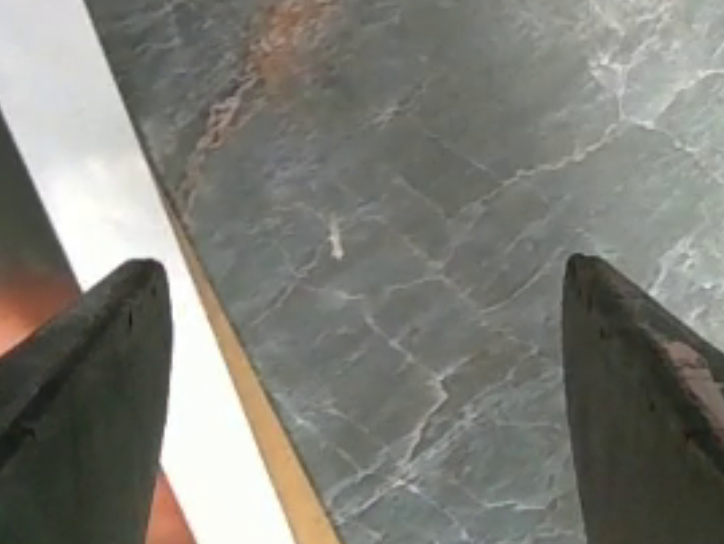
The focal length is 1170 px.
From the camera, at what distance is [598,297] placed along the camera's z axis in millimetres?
127

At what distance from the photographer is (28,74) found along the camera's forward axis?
6.25 inches

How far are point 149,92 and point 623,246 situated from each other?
0.289ft

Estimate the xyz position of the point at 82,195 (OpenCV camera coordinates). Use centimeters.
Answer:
(-4.1, -1.2, 17.1)

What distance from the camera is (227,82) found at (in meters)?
0.17

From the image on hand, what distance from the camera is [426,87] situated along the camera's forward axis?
181 millimetres

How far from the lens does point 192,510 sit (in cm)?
21.0

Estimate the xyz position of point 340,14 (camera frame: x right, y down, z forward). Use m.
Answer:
(-0.003, -0.039, 0.171)

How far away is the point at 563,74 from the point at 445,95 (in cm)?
2.0

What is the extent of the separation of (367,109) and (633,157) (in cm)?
4.9

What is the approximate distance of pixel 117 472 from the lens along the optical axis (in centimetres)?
11.9

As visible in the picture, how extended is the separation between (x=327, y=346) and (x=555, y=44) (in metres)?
0.06

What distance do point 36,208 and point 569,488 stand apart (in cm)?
12.0

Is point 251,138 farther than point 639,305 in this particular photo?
Yes

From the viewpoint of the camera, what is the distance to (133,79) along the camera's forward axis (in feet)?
0.56

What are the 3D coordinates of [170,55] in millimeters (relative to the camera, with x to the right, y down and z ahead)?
(-28, -32, 168)

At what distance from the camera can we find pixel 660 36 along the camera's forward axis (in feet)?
0.61

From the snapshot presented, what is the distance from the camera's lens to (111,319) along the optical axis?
0.12 m

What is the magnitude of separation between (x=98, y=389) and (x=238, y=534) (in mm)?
110
